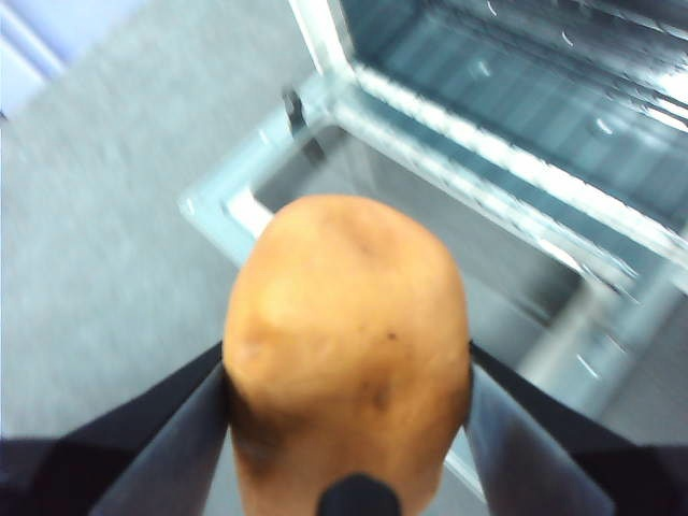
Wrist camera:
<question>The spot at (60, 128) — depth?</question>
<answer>about 19.3 in</answer>
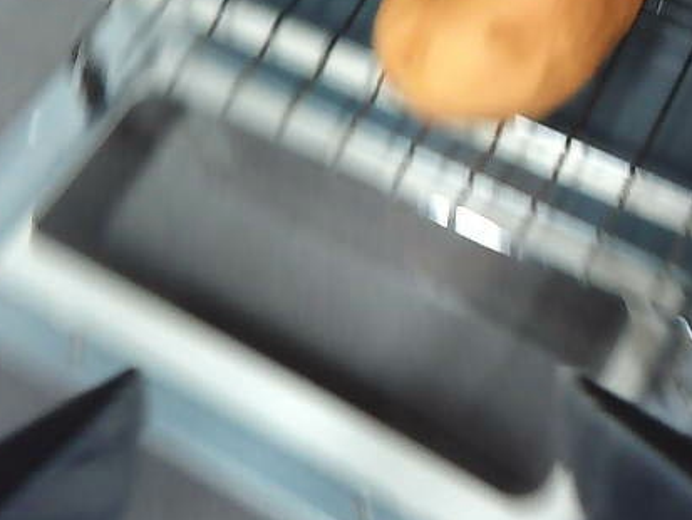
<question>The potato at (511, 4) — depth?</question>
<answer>about 8.5 in</answer>
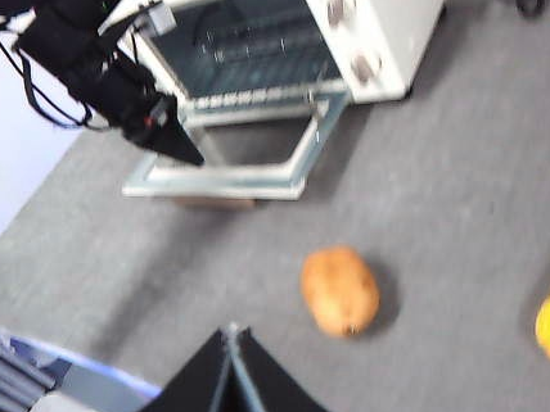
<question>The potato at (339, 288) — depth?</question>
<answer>about 19.3 in</answer>
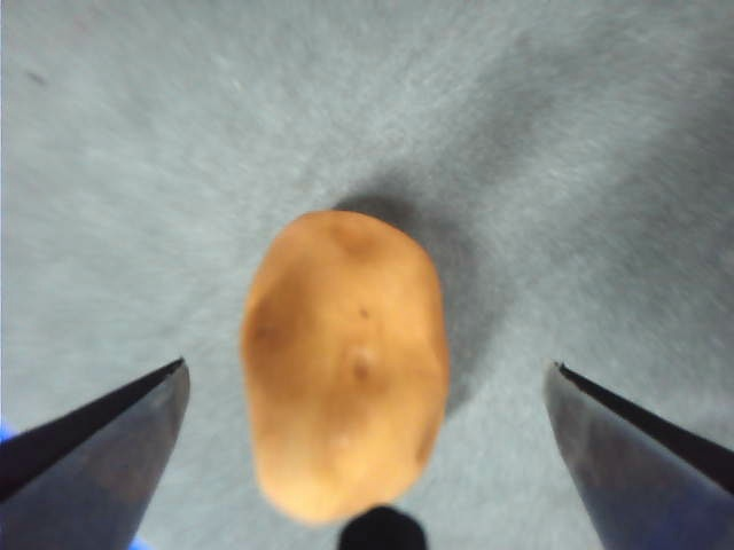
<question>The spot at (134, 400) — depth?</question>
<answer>about 4.0 in</answer>
